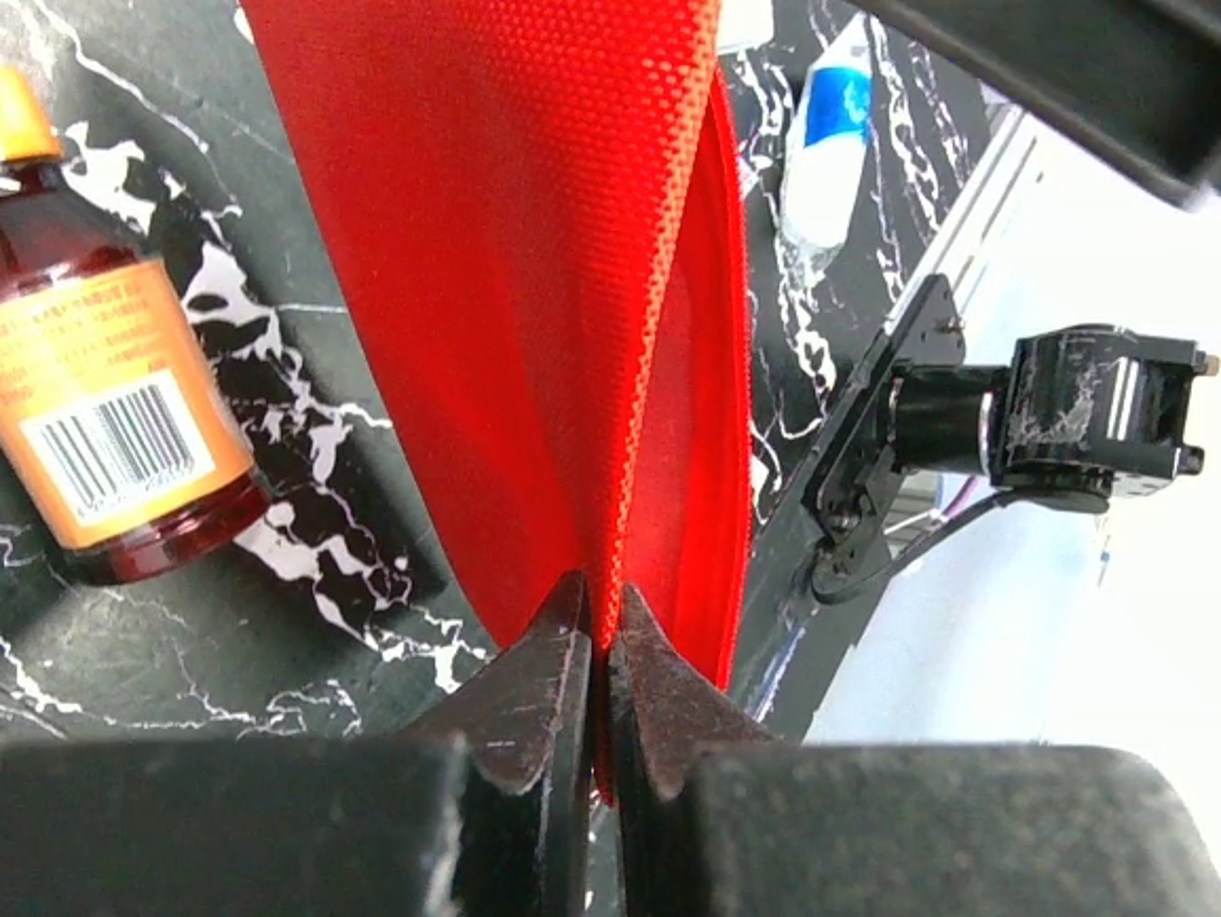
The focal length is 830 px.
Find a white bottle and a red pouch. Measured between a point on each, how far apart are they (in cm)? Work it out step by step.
White bottle: pixel (829, 134), depth ~ 37.5 cm
Red pouch: pixel (514, 140), depth ~ 9.4 cm
Offset in the image plane ~ 16.5 cm
Depth offset = 37.5 - 9.4 = 28.1 cm
Straight-line distance = sqrt(offset in the image plane**2 + depth offset**2) = sqrt(16.5**2 + 28.1**2) = 32.6 cm
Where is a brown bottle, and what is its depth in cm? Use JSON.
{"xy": [79, 358], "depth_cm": 15.6}
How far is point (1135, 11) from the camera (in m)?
0.147
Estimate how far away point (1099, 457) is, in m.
0.376
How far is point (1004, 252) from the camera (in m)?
0.613
